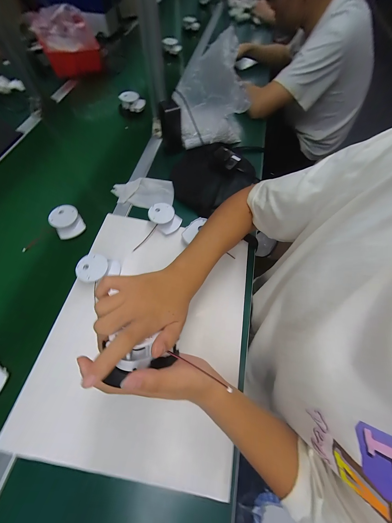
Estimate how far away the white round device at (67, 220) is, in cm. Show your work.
Edge pixels: (57, 206), (75, 237)
Actual size: about 8.8 cm
Size in pixels = sqrt((75 - 57)^2 + (237 - 206)^2) = 36 px
Focal length: about 190 px
Distance from the camera = focal length * actual size / size in pixels = 190 * 8.8 / 36 = 46.4 cm
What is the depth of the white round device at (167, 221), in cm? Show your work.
Edge pixels: (153, 205), (176, 230)
Actual size: about 8.9 cm
Size in pixels = sqrt((176 - 153)^2 + (230 - 205)^2) = 34 px
Distance from the camera = focal length * actual size / size in pixels = 190 * 8.9 / 34 = 49.7 cm
